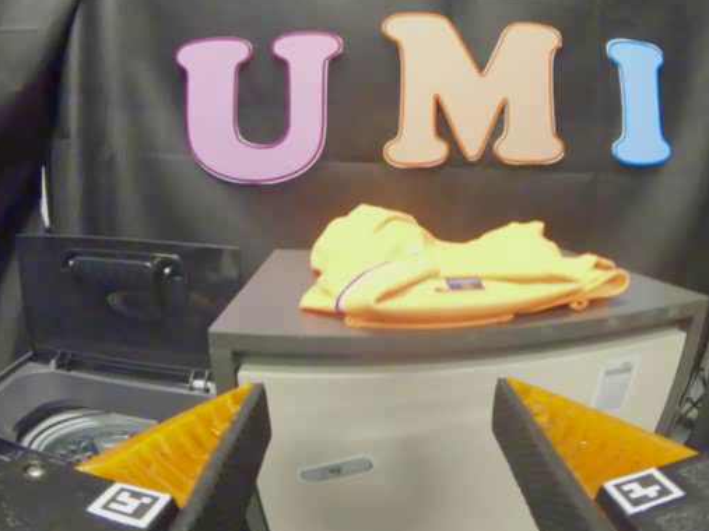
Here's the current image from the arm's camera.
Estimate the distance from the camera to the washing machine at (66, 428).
That's 54cm.
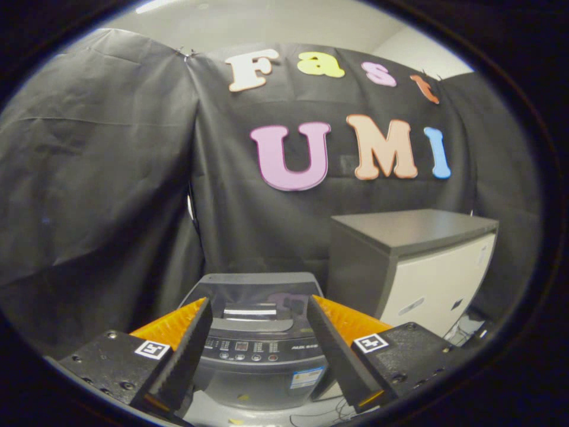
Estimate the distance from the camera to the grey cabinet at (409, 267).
That's 27cm.
